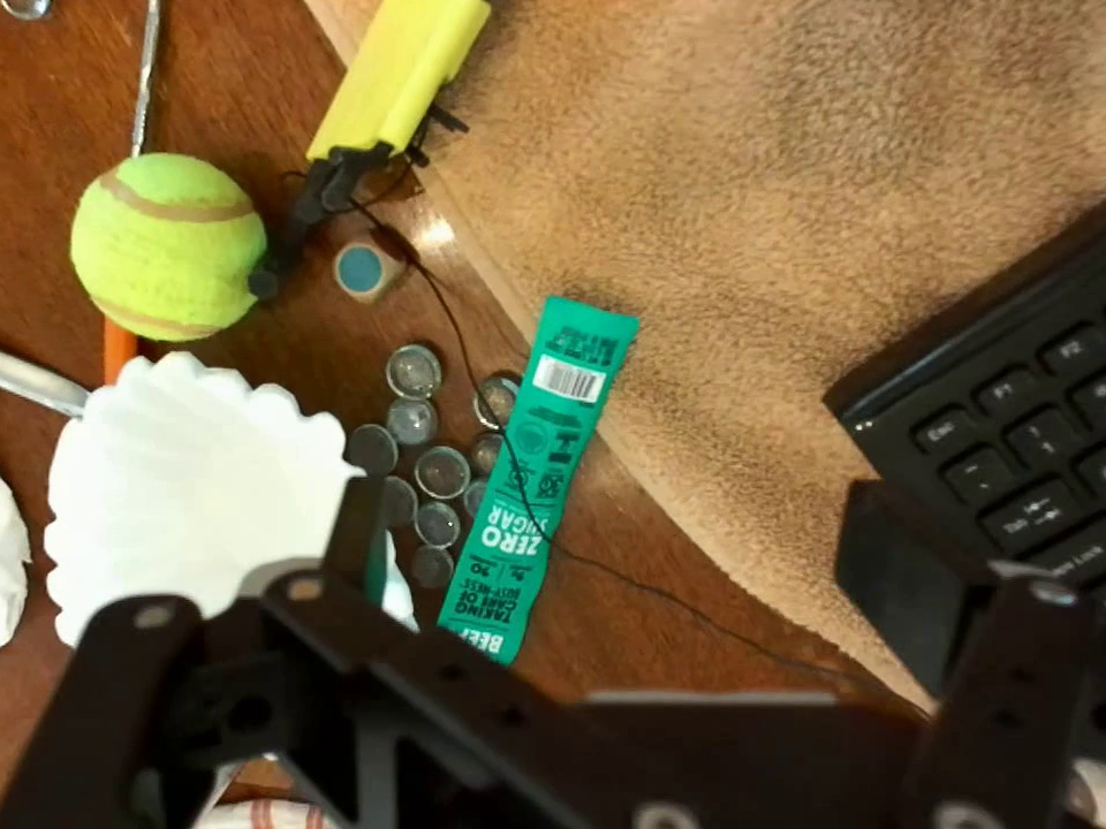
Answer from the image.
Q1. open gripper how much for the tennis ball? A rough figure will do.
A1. 58 mm.

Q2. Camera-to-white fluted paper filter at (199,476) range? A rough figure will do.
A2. 339 mm.

